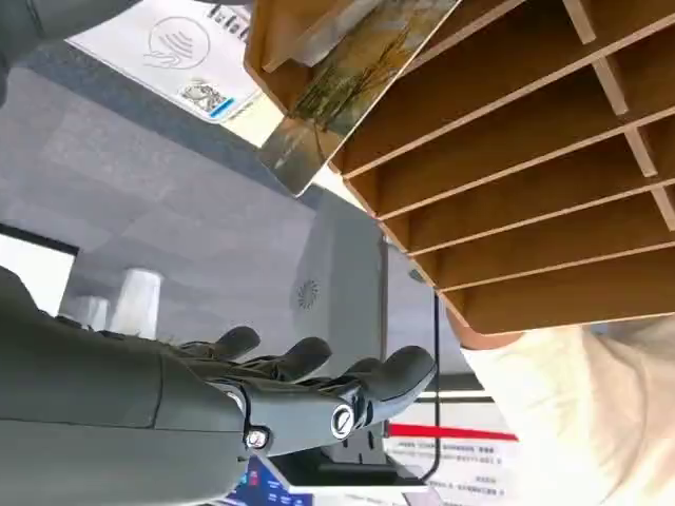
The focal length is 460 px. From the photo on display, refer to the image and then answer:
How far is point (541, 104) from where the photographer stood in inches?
6.25

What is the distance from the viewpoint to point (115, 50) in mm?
205

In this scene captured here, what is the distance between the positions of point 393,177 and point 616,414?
52.9 centimetres

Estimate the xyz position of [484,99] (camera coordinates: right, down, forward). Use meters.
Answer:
(0.045, -0.048, 0.146)

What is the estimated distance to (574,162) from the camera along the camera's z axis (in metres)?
0.17

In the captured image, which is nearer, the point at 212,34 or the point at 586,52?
the point at 586,52

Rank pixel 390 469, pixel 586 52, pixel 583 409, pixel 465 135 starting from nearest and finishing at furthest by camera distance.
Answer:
pixel 586 52 < pixel 465 135 < pixel 583 409 < pixel 390 469

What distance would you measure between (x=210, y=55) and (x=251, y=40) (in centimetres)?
5.9

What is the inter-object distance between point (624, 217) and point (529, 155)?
48 millimetres

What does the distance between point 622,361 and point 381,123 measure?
553mm

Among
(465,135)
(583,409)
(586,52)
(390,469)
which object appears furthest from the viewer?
(390,469)

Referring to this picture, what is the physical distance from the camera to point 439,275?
8.47 inches

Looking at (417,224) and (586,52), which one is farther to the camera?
(417,224)

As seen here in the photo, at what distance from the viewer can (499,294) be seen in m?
0.22

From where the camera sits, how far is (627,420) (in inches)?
22.11

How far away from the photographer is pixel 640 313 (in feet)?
0.59

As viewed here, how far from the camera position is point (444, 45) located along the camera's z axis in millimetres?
134

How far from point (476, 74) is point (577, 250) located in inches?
3.04

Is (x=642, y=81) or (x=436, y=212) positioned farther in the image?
(x=436, y=212)

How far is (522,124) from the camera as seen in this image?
16.1 centimetres

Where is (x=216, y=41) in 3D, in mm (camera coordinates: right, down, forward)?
(-55, -96, 202)

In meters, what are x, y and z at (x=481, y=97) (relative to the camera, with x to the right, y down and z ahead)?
(0.045, -0.049, 0.147)

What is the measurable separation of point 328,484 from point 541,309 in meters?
0.96
